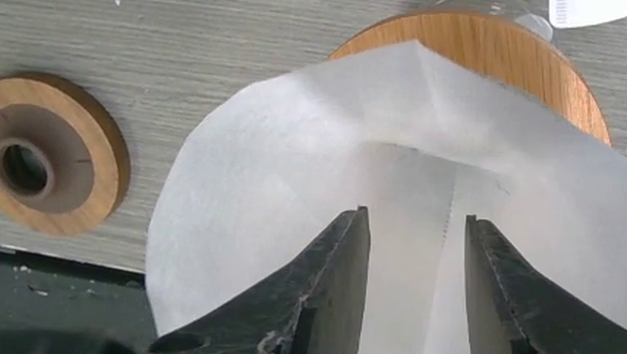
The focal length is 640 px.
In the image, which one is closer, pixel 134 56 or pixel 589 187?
pixel 589 187

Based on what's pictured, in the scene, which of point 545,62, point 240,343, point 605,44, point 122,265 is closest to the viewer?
point 240,343

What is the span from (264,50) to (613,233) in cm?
26.1

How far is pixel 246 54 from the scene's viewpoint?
351 mm

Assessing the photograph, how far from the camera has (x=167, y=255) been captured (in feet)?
0.419

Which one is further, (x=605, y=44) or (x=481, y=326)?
(x=605, y=44)

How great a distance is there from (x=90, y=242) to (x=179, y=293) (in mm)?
330

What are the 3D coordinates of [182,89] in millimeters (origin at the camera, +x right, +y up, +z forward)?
(-71, 49, 372)

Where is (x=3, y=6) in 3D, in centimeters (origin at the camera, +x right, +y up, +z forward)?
(-17.0, 9.6, 38.4)

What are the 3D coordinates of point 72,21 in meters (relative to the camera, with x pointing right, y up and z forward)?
(-0.131, 0.087, 0.375)

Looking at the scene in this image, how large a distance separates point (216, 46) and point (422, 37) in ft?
0.658

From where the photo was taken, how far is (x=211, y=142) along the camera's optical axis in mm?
124

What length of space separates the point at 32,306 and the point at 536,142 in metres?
0.435

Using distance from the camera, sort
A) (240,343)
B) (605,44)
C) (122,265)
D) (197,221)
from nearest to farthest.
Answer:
1. (240,343)
2. (197,221)
3. (605,44)
4. (122,265)

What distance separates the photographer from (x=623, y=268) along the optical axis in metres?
0.112

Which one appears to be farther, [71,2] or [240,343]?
[71,2]

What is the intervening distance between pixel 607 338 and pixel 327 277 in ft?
0.148

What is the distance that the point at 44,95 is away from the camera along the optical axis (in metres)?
0.383

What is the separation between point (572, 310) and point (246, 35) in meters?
0.287

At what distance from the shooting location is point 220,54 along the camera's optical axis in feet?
1.168

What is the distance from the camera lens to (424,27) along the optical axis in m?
0.173

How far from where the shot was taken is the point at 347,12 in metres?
0.325

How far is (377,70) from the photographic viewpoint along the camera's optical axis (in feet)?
0.365
